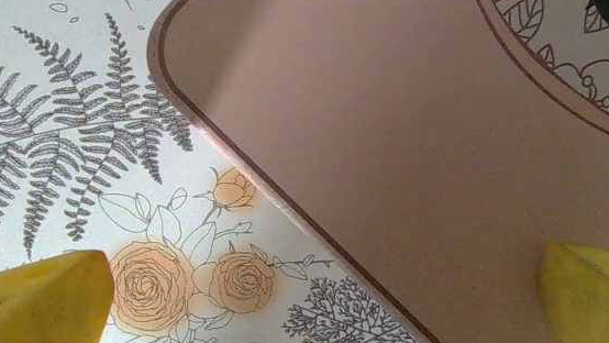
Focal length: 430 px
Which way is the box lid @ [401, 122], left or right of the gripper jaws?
right
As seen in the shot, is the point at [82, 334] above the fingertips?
no
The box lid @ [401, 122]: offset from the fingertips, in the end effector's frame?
right: 0.017 m, up: 0.028 m, forward: 0.016 m
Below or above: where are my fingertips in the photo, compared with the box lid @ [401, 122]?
below
